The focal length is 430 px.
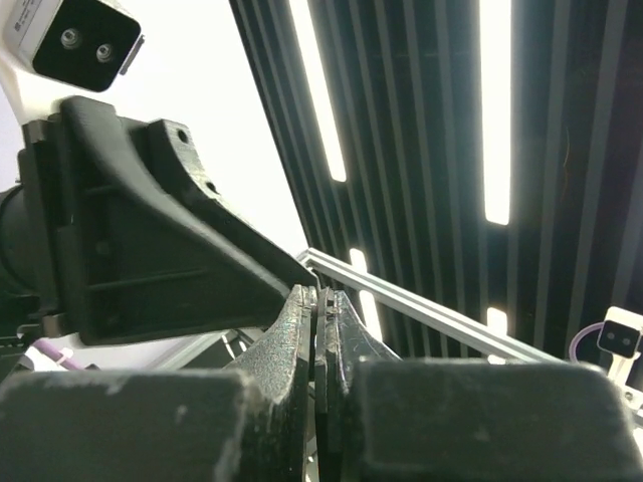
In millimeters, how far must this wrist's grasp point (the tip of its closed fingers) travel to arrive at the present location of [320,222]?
3149

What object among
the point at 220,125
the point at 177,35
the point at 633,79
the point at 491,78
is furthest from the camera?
the point at 491,78

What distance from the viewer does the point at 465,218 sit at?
2360 mm

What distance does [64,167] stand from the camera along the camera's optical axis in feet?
0.563

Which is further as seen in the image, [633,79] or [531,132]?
[531,132]

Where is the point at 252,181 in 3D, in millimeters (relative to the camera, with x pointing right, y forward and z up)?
(-135, 859, 118)

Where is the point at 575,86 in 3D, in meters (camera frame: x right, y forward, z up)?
(0.986, 1.657, 0.599)

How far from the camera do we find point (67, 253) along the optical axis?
17.3 centimetres

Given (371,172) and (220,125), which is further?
(371,172)

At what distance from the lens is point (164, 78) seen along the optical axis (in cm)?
69.5

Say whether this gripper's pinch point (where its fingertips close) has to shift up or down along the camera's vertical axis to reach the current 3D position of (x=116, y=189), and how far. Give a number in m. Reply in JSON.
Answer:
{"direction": "up", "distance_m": 0.039}

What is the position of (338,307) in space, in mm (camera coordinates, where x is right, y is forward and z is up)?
(5, 120, -19)

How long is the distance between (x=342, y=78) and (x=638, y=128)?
4.633 ft

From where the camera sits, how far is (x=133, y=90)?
668 mm

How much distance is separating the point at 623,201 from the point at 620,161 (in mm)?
181

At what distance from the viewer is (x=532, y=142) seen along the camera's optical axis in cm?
187.6

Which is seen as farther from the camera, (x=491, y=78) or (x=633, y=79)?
(x=491, y=78)

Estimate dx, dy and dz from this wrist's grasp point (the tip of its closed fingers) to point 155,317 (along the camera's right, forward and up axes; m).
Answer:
(-0.067, 0.027, -0.012)

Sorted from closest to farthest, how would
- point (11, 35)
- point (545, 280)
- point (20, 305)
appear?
point (11, 35), point (20, 305), point (545, 280)

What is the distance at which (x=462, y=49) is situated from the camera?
6.190 feet

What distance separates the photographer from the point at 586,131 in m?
1.712

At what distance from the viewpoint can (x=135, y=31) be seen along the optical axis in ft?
0.687

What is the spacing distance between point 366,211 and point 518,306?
1.095 m

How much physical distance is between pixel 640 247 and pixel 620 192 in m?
0.264

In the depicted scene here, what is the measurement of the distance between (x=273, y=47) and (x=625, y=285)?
2.297 m

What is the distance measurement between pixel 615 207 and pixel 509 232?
0.491 metres

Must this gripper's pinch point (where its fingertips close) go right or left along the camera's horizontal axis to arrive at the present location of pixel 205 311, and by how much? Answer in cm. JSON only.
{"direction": "left", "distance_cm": 4.5}
